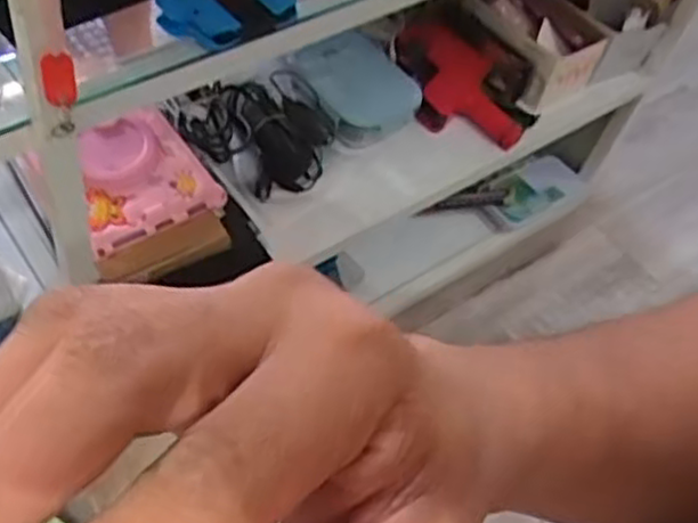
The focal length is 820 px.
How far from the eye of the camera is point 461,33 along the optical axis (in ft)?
3.74

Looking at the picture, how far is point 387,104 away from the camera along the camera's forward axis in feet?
3.66

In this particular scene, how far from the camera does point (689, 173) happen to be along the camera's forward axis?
1.56 meters

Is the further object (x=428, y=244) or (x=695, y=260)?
(x=695, y=260)

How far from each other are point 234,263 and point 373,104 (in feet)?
1.08

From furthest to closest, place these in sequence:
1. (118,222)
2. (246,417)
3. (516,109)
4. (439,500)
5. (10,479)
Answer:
1. (516,109)
2. (118,222)
3. (439,500)
4. (246,417)
5. (10,479)

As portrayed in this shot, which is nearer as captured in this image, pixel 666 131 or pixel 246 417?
pixel 246 417

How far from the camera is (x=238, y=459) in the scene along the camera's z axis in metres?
0.14

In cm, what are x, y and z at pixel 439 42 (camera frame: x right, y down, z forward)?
(12.1, -29.8, 112.3)

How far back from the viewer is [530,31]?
3.635 feet

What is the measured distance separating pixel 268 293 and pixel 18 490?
0.06 meters

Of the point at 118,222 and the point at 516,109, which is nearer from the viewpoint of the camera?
the point at 118,222

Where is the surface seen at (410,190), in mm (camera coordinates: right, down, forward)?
(76, -90, 1052)

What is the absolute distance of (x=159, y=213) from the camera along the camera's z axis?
86.0 centimetres

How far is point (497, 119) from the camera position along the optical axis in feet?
3.59

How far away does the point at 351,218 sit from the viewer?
0.99 meters

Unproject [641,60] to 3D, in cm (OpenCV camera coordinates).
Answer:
(41.5, -28.8, 121.9)

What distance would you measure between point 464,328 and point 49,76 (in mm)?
892

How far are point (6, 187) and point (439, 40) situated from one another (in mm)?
604

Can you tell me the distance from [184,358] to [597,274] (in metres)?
1.34

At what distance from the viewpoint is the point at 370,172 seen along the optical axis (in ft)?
3.40

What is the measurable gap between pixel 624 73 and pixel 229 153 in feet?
1.98

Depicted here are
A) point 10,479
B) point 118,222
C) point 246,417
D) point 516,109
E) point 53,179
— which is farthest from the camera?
point 516,109
